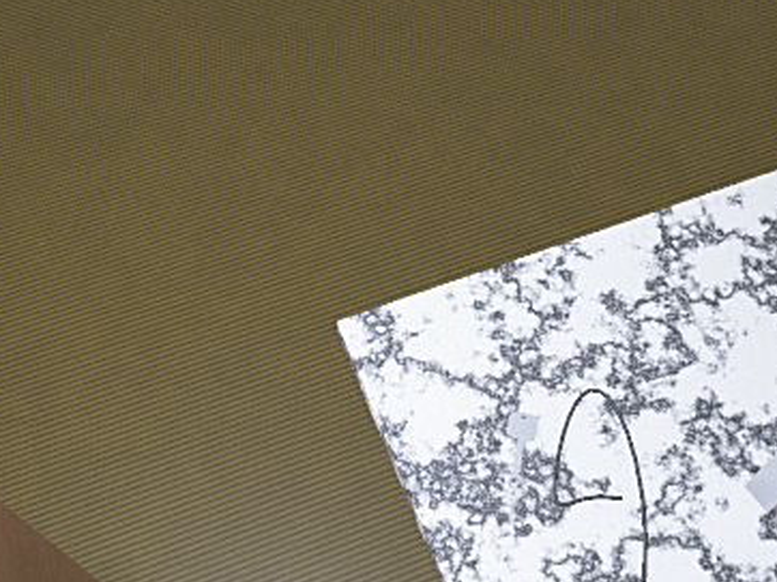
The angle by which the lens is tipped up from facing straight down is 32 deg.
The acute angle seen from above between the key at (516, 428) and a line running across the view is 79 deg.
